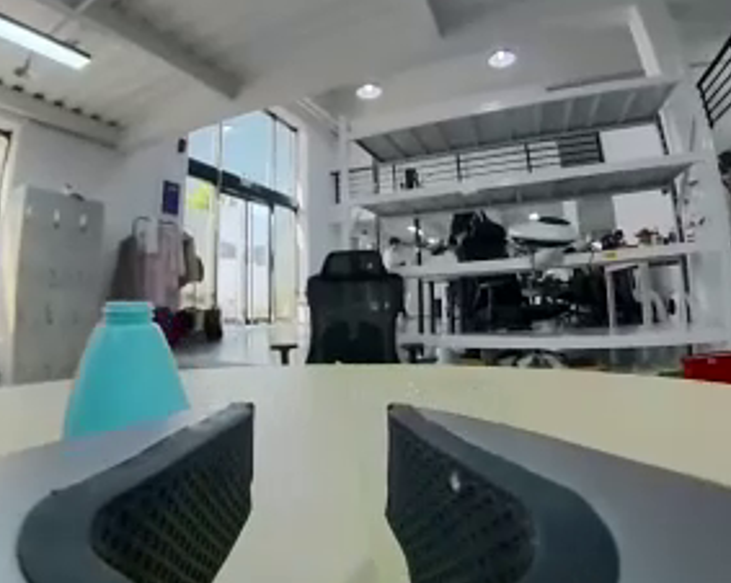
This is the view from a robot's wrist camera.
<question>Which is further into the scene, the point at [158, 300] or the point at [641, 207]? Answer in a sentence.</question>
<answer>That would be the point at [641, 207].</answer>
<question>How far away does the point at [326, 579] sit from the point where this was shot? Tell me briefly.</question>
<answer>0.18m.</answer>
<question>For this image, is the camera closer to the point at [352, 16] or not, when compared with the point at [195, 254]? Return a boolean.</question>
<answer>true</answer>
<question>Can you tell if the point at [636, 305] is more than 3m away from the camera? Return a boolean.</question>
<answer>true</answer>
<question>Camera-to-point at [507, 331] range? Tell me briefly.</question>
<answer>About 2.57m.</answer>
